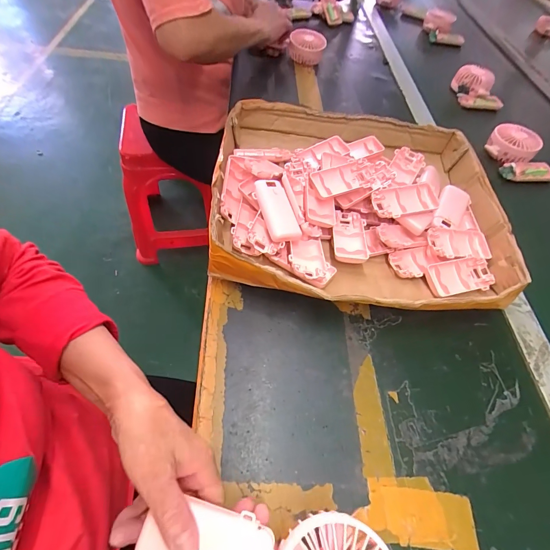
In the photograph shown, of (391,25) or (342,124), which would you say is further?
(391,25)

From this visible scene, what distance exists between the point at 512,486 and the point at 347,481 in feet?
0.56

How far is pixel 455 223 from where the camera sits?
483mm

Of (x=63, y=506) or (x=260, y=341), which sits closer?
(x=63, y=506)

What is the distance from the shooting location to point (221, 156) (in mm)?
444

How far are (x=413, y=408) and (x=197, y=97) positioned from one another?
2.611 feet

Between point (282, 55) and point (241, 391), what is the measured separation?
74.0cm

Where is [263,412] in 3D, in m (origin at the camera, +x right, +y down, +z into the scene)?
(-0.012, 0.146, 0.340)

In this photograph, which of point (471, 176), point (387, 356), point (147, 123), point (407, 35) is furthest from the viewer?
point (407, 35)

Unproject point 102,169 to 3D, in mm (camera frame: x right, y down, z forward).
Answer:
(-781, -481, 1452)

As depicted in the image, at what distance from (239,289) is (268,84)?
24.08 inches

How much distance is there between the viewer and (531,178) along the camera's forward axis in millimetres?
581

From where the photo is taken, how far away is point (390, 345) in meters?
0.39

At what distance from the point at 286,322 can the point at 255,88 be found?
2.131 ft

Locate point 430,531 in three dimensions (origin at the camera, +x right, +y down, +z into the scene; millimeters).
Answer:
(144, 238, 297)

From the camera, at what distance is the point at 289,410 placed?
0.34 m

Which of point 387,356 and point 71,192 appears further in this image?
point 71,192

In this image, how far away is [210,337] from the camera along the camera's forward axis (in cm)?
37.6

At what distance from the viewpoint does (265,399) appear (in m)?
0.35

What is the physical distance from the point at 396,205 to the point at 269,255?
0.20 metres

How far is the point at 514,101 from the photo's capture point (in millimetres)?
1208

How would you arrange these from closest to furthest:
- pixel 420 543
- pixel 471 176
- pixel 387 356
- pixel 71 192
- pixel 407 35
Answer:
pixel 420 543, pixel 387 356, pixel 471 176, pixel 407 35, pixel 71 192

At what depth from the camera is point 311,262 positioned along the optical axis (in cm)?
41.3
